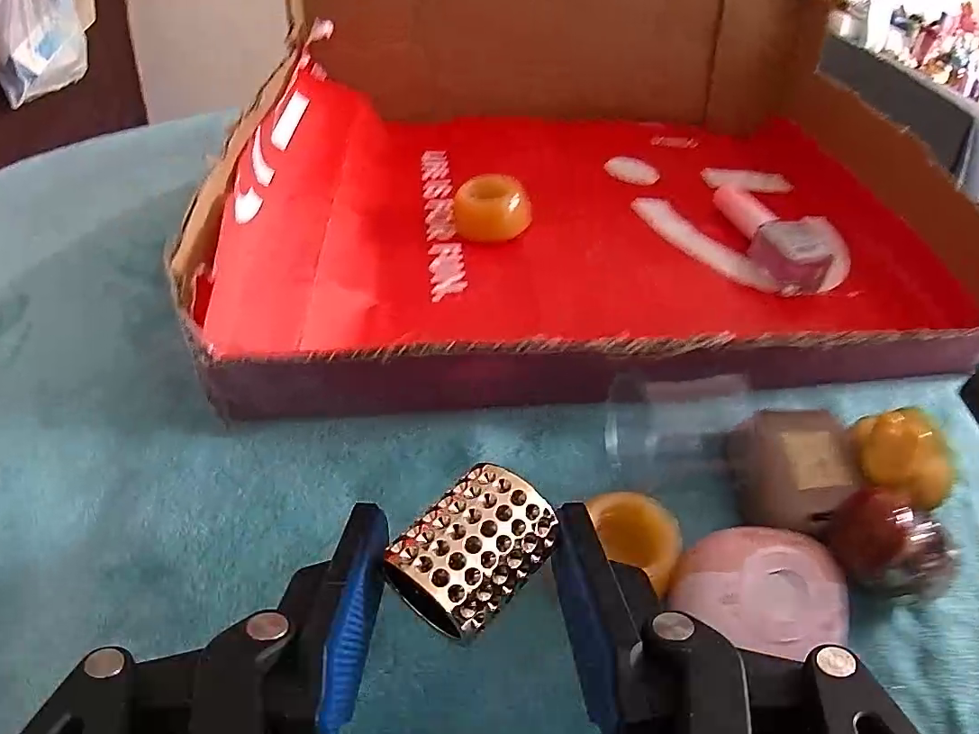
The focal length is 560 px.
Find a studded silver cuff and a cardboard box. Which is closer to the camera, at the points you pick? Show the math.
Studded silver cuff: pixel (488, 533), depth: about 10.5 cm
Cardboard box: pixel (453, 25), depth: about 30.6 cm
Comparison: 10.5 < 30.6
Closer: studded silver cuff
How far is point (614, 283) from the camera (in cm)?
22.9
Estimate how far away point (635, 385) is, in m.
0.15
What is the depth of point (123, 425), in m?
0.17
